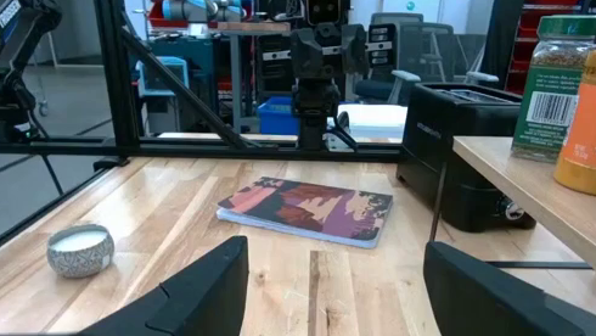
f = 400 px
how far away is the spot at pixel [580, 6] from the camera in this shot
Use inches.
151.5 inches
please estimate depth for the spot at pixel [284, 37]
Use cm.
55.6 centimetres
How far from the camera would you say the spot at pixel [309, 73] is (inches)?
20.3 inches
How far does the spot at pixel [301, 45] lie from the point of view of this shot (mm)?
511 millimetres
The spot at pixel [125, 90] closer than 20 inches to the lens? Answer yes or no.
no
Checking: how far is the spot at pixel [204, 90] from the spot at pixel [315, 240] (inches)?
87.5 inches
